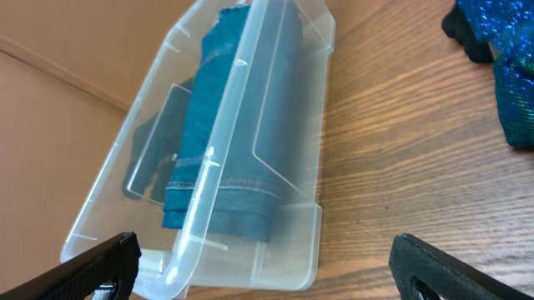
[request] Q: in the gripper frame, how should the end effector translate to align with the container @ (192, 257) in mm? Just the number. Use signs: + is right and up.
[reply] (-36, -32)
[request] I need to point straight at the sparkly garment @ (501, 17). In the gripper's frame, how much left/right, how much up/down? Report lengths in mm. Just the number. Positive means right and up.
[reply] (+130, +75)
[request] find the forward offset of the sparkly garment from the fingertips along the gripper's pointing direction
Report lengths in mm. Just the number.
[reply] 94
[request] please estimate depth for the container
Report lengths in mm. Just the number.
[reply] 133
